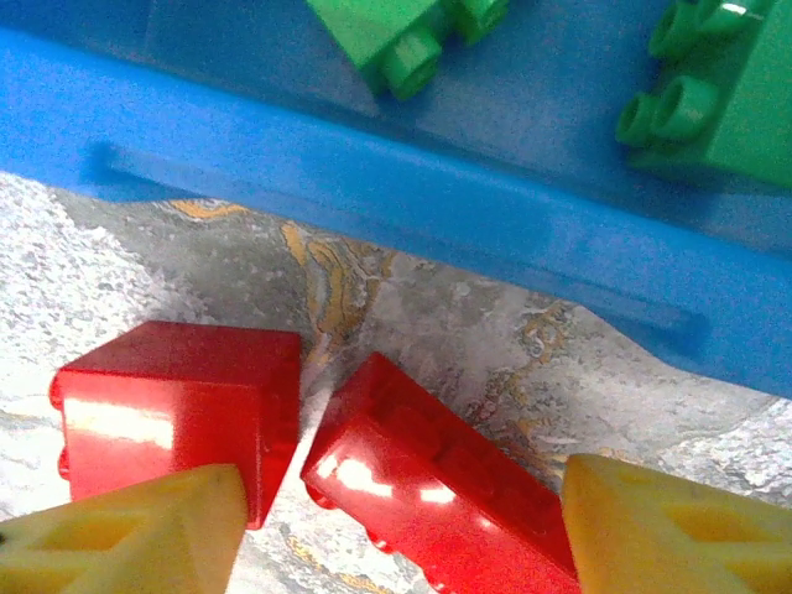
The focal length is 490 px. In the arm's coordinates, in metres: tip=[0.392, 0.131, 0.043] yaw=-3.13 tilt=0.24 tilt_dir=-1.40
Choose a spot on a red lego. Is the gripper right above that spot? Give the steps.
Red lego: at (436, 494)
Where the gripper would land: (403, 480)
Error right in the image ≈ 0.007 m
Error up in the image ≈ -0.001 m
Image right, in the arm's axes = (cos(yaw), sin(yaw)) = (cos(-3.13), sin(-3.13)) = (-1.000, -0.012)
Image up, in the arm's axes = (-sin(yaw), cos(yaw)) = (0.012, -1.000)
Move = error right × image right + error up × image up = 0.007 × (-1.000, -0.012) + (-0.001) × (0.012, -1.000) = (-0.007, 0.001) m
New position = tip + move = (0.392, 0.131) + (-0.007, 0.001) = (0.385, 0.132) m
Distance to move = √((-0.007)² + 0.001²) = 0.007 m
Lined up (within 0.02 m)? 0.007 < 0.02, so yes
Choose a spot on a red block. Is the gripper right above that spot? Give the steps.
Red block: at (168, 399)
Where the gripper would land: (403, 480)
Error right in the image ≈ -0.043 m
Error up in the image ≈ 0.017 m
Image right, in the arm's axes = (cos(yaw), sin(yaw)) = (cos(-3.13), sin(-3.13)) = (-1.000, -0.012)
Image up, in the arm's axes = (-sin(yaw), cos(yaw)) = (0.012, -1.000)
Move = error right × image right + error up × image up = -0.043 × (-1.000, -0.012) + 0.017 × (0.012, -1.000) = (0.043, -0.016) m
New position = tip + move = (0.392, 0.131) + (0.043, -0.016) = (0.435, 0.115) m
Distance to move = √(0.043² + (-0.016)²) = 0.046 m
Lined up (within 0.02 m)? 0.046 ≥ 0.02, so no
